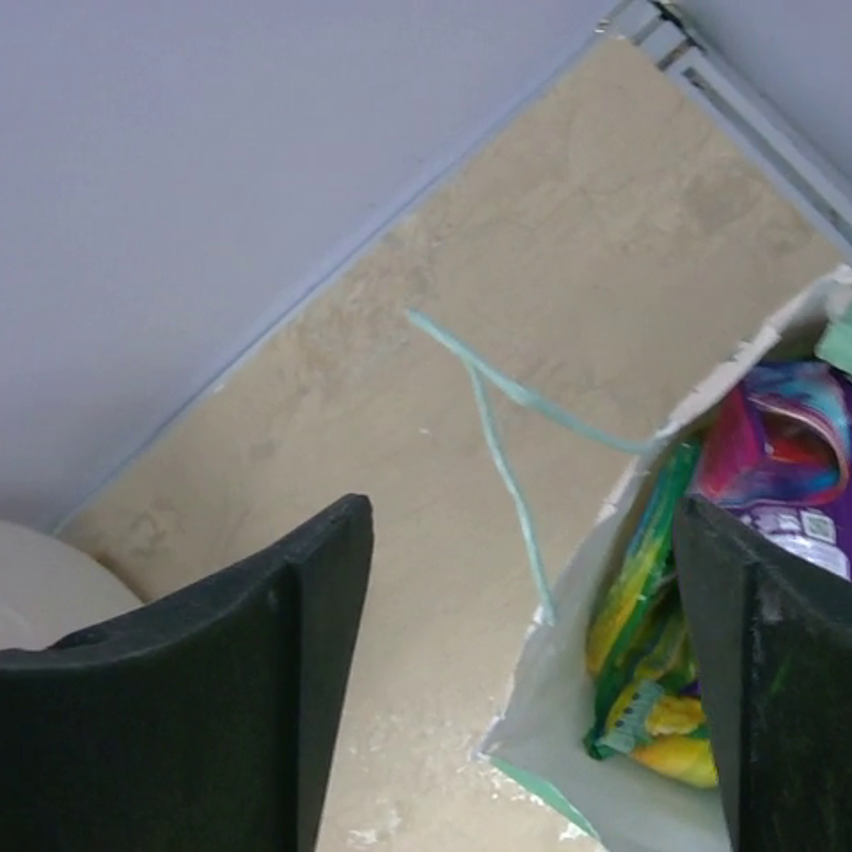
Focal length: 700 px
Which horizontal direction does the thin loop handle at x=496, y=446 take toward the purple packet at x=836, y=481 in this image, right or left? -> right
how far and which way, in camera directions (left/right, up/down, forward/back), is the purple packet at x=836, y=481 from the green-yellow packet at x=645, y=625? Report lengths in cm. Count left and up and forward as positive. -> -6.0, 6.5, -5.0
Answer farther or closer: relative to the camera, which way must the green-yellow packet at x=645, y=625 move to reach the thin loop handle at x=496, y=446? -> farther
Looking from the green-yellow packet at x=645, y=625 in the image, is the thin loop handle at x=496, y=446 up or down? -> up
